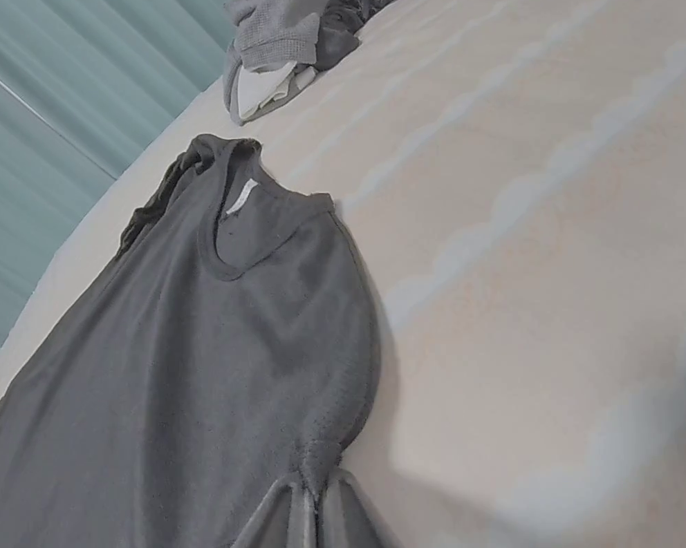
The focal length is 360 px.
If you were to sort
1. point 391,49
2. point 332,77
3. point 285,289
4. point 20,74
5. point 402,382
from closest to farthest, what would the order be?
1. point 402,382
2. point 285,289
3. point 391,49
4. point 332,77
5. point 20,74

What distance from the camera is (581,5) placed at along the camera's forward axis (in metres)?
0.171

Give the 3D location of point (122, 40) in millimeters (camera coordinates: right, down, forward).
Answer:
(-871, -969, 1149)

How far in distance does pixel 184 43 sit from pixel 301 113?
53.65 inches

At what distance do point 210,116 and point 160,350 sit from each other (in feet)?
1.939

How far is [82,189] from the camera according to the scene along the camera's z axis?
4.776 ft

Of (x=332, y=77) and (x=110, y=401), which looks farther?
(x=332, y=77)

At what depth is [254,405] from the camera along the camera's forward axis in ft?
0.420

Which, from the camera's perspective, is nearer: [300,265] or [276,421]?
[276,421]

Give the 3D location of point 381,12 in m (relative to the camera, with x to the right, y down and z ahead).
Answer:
(0.054, -0.329, 0.396)

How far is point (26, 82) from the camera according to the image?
1.089m

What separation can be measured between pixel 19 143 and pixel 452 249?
1.977 meters

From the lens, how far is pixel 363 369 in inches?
4.40

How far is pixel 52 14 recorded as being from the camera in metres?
0.975

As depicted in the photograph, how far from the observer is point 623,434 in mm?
66

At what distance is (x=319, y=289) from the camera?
14.5 centimetres

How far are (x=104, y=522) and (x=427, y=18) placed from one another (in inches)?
17.50

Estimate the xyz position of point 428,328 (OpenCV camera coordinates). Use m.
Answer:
(0.028, 0.017, 0.114)

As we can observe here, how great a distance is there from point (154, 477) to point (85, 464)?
0.320 ft

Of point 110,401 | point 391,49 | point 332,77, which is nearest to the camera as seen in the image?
point 110,401

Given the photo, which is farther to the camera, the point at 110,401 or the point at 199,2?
the point at 199,2

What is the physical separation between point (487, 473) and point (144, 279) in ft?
0.947

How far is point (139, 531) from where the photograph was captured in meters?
0.114
